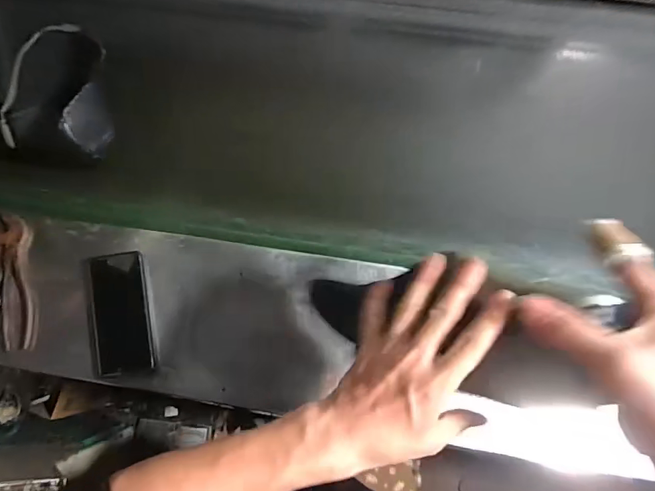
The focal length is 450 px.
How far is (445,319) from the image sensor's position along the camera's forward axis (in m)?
0.37

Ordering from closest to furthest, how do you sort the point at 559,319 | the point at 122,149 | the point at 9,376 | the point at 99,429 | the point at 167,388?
the point at 559,319, the point at 167,388, the point at 122,149, the point at 9,376, the point at 99,429

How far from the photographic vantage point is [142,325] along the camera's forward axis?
0.59 meters

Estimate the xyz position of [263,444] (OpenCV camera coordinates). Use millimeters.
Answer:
(-48, 148, 321)

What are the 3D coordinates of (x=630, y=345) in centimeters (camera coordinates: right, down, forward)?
(20.5, 7.1, 33.7)

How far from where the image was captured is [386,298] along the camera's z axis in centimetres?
42.0

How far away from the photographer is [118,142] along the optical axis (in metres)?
0.76

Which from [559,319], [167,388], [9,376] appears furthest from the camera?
[9,376]

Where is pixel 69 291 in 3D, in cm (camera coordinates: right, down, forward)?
(-36.3, 6.6, 59.4)

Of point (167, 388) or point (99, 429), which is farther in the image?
point (99, 429)

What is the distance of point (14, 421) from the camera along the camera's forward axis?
1.07m

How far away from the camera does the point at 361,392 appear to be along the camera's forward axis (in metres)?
0.35

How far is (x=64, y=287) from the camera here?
23.40 inches

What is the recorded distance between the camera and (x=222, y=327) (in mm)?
617

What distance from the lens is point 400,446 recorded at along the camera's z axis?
0.34 metres

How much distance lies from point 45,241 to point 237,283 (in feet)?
0.93

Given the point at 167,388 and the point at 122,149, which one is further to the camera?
the point at 122,149

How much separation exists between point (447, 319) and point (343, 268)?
278mm

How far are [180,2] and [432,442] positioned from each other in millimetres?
852

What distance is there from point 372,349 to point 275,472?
128mm

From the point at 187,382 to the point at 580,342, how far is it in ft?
1.53

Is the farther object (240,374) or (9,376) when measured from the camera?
(9,376)

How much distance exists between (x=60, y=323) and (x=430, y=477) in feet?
3.86
